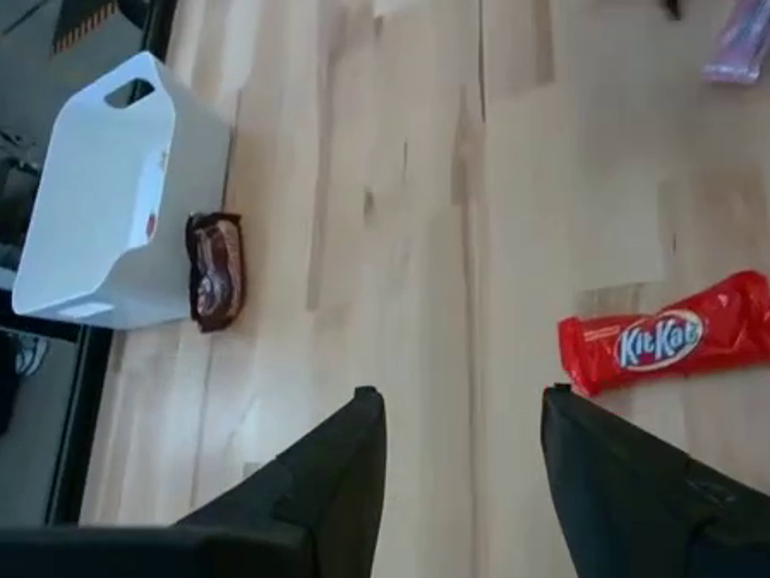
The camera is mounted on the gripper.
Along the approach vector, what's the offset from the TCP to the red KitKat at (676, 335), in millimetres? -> 111 mm
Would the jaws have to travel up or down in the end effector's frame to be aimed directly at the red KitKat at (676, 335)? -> down
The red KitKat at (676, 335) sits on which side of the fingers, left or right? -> right
